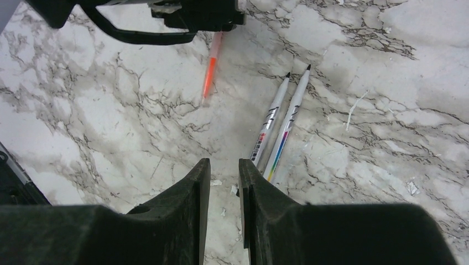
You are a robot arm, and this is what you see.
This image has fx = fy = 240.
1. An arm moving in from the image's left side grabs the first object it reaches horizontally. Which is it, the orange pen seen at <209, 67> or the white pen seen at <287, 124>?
the orange pen
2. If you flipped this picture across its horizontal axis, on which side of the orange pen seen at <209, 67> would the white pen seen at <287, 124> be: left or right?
right
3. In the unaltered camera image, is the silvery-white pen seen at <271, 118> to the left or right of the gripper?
right
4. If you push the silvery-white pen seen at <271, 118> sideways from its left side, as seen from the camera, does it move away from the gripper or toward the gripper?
away from the gripper
